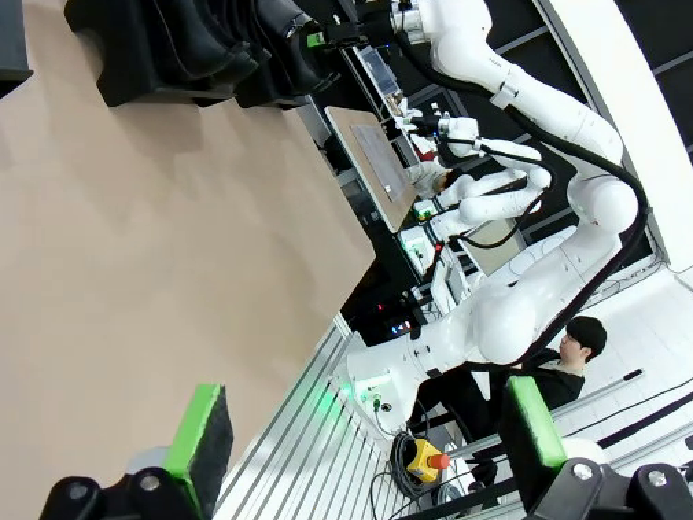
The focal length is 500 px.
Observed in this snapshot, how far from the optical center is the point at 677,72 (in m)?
3.382

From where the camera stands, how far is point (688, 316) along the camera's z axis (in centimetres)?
308.8

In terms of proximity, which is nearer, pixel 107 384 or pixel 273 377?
pixel 107 384

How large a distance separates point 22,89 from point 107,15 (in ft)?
0.508

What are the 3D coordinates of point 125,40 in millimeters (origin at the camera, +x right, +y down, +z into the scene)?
(-250, -244, 483)

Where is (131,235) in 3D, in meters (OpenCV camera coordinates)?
(-0.212, -0.024, 0.459)

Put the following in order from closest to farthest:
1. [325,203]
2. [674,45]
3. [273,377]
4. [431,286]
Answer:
[273,377], [325,203], [431,286], [674,45]

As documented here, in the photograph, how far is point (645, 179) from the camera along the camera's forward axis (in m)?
3.688

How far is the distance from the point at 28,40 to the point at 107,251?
24.9cm

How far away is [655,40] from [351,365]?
4.079m

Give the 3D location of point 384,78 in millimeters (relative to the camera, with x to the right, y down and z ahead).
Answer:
(334, -1622, 4249)

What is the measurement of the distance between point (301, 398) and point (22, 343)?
0.613 meters

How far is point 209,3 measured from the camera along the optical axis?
509mm

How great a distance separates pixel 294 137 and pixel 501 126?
3.742 metres

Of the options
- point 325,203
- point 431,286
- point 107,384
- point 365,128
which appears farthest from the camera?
point 365,128

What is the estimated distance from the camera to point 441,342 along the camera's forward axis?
0.981m

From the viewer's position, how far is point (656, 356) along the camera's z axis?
9.768 feet

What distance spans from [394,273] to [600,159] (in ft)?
4.414

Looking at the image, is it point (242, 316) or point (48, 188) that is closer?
point (48, 188)

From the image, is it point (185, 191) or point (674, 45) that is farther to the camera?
point (674, 45)

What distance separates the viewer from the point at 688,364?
2672 mm

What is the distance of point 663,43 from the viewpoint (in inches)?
132.22

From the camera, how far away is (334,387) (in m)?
0.988
